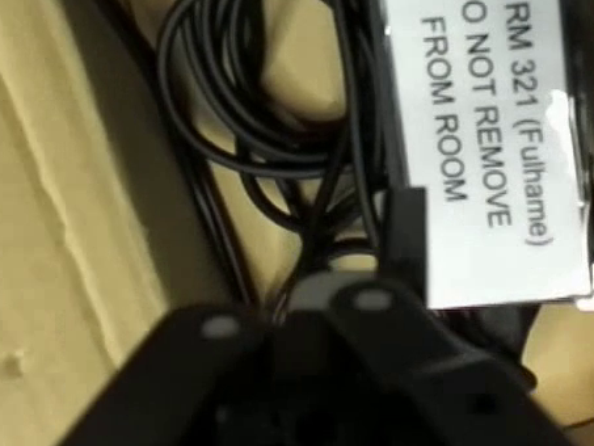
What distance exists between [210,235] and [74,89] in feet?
0.215

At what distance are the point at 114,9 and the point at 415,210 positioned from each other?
0.112 metres

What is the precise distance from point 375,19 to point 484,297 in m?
0.075

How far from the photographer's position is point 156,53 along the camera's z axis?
245 mm

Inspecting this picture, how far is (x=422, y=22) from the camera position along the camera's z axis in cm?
21.1

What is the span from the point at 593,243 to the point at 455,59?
2.43 inches

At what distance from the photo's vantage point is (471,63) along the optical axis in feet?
0.704

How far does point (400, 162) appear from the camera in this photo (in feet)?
0.738

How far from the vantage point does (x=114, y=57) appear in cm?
23.7

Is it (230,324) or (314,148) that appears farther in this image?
(314,148)

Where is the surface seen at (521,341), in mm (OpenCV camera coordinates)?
(62, 33, 266)

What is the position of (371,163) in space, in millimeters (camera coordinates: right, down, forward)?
(19, -15, 245)

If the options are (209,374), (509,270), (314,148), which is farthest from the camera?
(314,148)

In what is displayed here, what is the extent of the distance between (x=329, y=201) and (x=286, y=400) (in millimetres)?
149

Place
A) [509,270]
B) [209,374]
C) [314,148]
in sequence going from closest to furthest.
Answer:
[209,374]
[509,270]
[314,148]

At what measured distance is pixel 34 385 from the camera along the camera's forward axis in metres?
0.232

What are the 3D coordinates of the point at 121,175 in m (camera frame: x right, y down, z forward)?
(-0.040, -0.011, 0.229)

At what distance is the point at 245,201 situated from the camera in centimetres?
27.3

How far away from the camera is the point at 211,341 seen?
0.115 m

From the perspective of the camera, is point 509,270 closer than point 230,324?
No

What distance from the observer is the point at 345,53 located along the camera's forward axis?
0.234 metres
